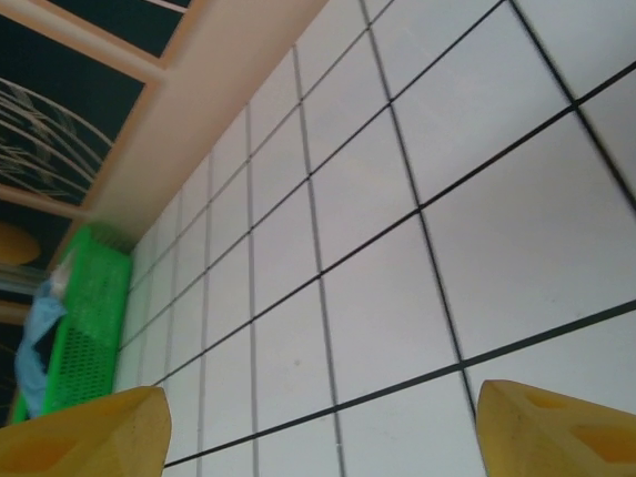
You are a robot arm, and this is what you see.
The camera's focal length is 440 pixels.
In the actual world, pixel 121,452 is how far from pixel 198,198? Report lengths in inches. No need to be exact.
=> ~22in
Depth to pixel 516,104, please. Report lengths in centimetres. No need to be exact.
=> ~24cm
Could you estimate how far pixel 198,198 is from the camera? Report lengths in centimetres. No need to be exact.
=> ~61cm
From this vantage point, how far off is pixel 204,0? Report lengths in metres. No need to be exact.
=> ~0.47m
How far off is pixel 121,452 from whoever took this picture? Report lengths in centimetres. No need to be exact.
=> ~7cm
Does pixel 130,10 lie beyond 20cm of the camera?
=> yep
